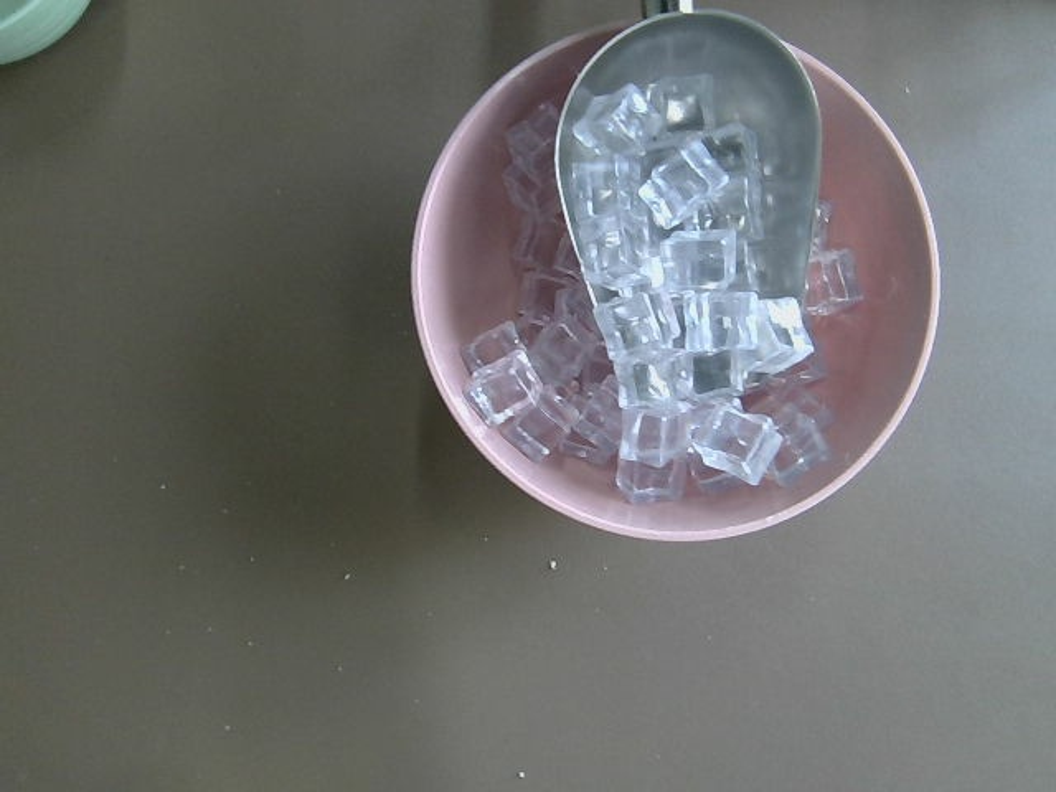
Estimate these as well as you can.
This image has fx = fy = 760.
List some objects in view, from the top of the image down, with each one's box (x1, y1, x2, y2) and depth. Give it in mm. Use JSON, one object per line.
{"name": "metal scoop", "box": [556, 0, 822, 299], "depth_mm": 286}
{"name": "pink bowl", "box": [412, 26, 939, 541], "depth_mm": 313}
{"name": "clear ice cube", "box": [647, 74, 716, 132], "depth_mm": 290}
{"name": "clear ice cube", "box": [573, 84, 663, 153], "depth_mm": 286}
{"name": "clear ice cube", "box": [639, 135, 729, 229], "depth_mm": 286}
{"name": "clear ice cube", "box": [660, 229, 736, 289], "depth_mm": 287}
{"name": "clear ice cube", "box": [805, 249, 863, 315], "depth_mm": 331}
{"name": "clear ice cube", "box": [683, 292, 759, 351], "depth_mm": 287}
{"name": "clear ice cube", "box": [594, 292, 665, 360], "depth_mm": 290}
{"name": "clear ice cube", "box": [751, 297, 813, 375], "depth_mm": 284}
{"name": "clear ice cube", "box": [528, 318, 596, 386], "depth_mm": 322}
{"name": "clear ice cube", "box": [460, 320, 525, 373], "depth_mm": 319}
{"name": "clear ice cube", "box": [614, 348, 691, 408], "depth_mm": 296}
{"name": "clear ice cube", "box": [465, 350, 543, 426], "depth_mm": 307}
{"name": "clear ice cube", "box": [500, 386, 578, 462], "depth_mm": 315}
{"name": "clear ice cube", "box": [690, 404, 782, 485], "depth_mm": 287}
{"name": "clear ice cube", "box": [620, 404, 688, 465], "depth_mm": 302}
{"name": "clear ice cube", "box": [767, 409, 830, 487], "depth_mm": 299}
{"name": "clear ice cube", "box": [615, 455, 686, 505], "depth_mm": 321}

